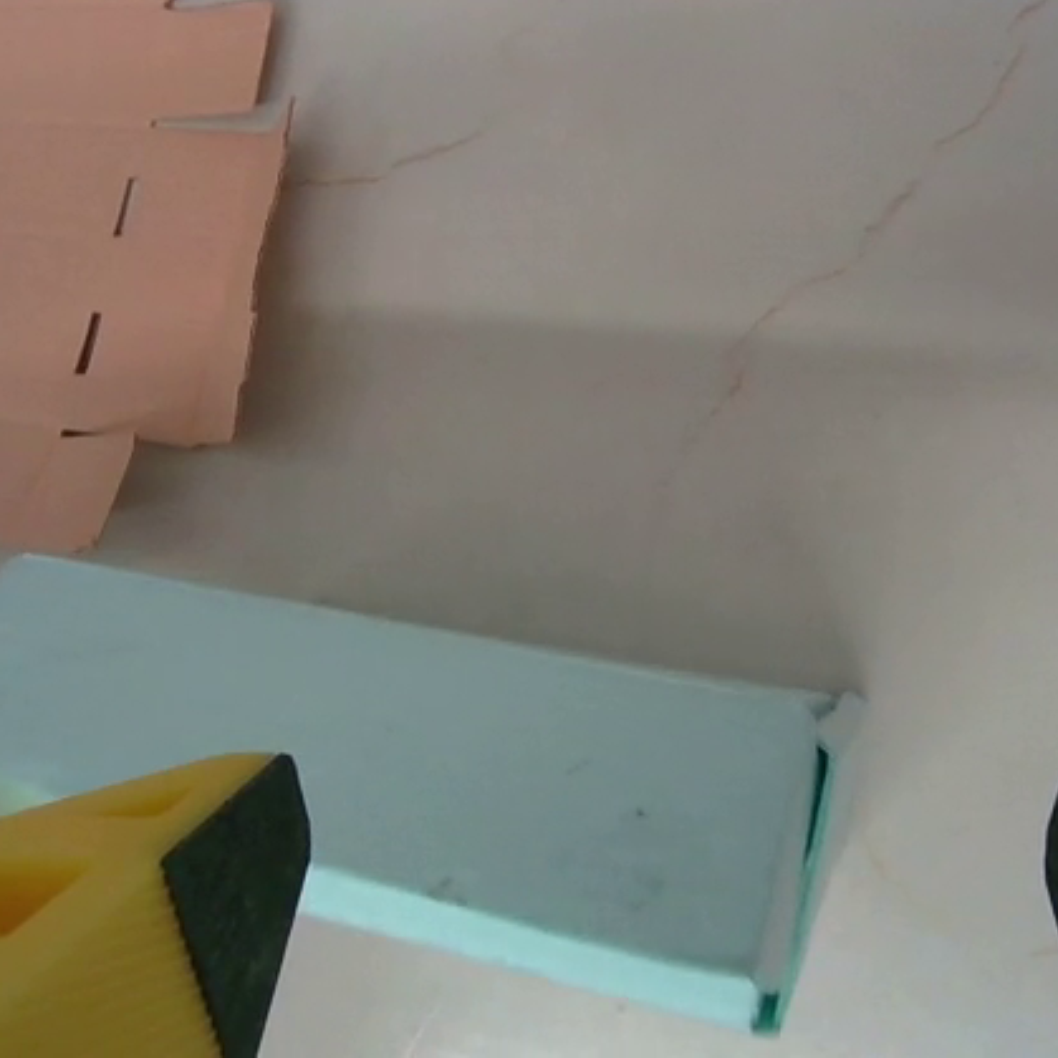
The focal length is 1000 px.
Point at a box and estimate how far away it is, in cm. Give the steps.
Position in the image: (417, 768)
Edge pixels: (327, 920), (379, 619)
Size in the image = sqrt((379 - 327)^2 + (920 - 619)^2) = 305 px
True size ≈ 4.5 cm
Distance from the camera = focal length * true size / size in the image = 1000 * 4.5 / 305 = 14.8 cm
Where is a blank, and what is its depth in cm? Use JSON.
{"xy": [51, 152], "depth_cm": 32.3}
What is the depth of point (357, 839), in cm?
13.5
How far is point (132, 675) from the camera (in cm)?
15.9
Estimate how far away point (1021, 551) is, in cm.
23.4
